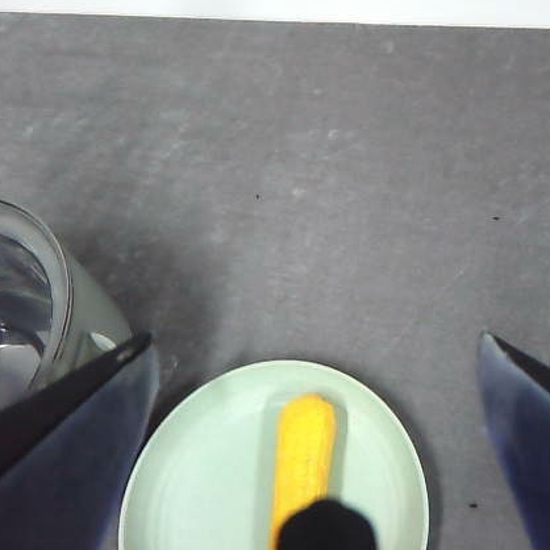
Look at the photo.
What's the lateral misalignment of the plate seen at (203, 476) relative to the jaws, in centimeters? Roughly is fine. Answer: Left by 8 centimeters.
Along the approach vector, what's the offset from the TCP to the corn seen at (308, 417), in centimeters? Roughly is fine. Answer: About 21 centimeters.
Would the gripper still be short of the plate after advancing 40 centimeters in the direction it points? (Y/N) Answer: N.
Please give the horizontal and the vertical move that line up the jaws with the corn. (in centimeters) Roughly is fine. Answer: Left by 1 centimeter, then down by 19 centimeters.
